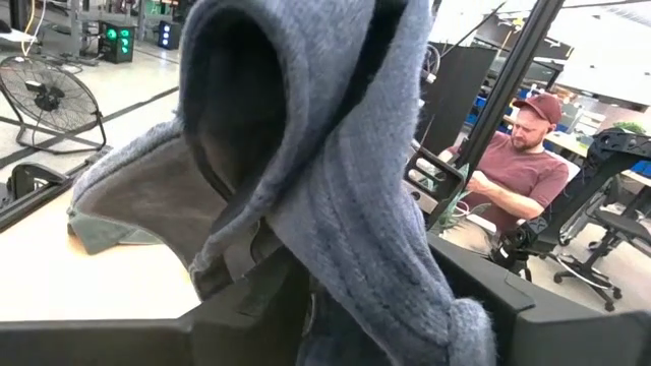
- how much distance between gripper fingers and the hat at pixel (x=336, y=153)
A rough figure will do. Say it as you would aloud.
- two inches
